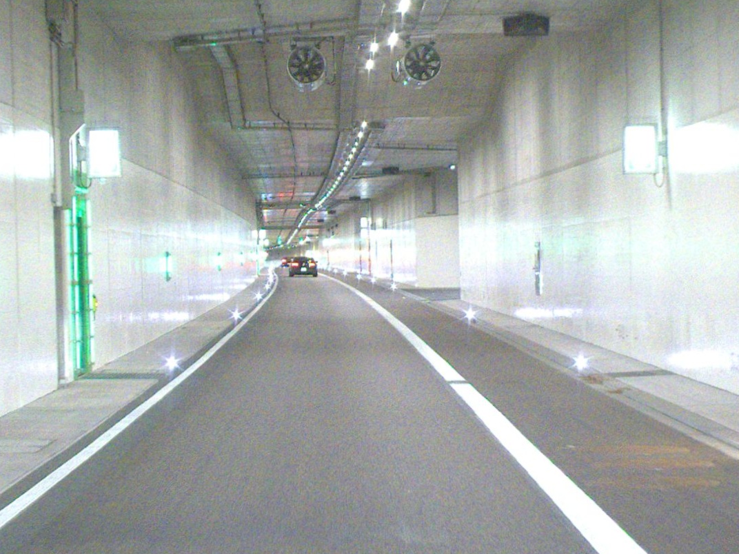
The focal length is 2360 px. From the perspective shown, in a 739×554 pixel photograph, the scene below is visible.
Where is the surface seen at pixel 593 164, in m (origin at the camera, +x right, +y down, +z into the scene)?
(3.95, -1.97, 41.48)

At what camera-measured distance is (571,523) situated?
13.8 meters

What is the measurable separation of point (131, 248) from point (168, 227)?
7.30 m

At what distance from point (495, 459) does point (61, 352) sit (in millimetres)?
8567

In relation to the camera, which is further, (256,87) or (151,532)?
(256,87)

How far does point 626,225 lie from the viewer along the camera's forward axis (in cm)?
3703

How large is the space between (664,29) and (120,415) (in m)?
12.2

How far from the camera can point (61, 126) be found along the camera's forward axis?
26.2 metres

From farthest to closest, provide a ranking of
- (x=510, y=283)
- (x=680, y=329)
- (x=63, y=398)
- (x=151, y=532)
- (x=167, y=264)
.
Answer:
(x=510, y=283) > (x=167, y=264) > (x=680, y=329) > (x=63, y=398) > (x=151, y=532)

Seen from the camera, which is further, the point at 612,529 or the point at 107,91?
the point at 107,91

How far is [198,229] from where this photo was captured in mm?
50031

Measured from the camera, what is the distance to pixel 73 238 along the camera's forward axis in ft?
93.1

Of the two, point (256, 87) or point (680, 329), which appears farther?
point (256, 87)

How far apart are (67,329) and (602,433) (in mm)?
7942

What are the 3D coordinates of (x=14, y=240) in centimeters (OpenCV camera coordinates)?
(-334, -34, 2219)

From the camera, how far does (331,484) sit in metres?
16.0

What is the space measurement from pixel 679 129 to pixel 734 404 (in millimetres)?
7099

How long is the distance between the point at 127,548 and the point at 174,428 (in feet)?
27.8

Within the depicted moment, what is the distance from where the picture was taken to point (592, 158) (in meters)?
42.1

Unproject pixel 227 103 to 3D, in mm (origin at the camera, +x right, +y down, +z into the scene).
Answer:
(-3553, -4317, 58997)

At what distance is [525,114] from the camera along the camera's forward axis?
185 ft

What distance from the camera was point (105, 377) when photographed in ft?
94.4

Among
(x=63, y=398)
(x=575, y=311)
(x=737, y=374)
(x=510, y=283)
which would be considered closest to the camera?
(x=63, y=398)
